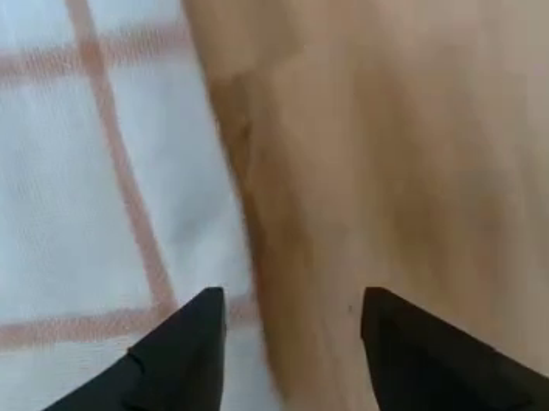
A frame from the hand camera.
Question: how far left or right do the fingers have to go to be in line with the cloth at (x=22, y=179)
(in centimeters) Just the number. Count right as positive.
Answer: -7.8

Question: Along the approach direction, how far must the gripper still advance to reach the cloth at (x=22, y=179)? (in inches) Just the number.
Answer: 1.9

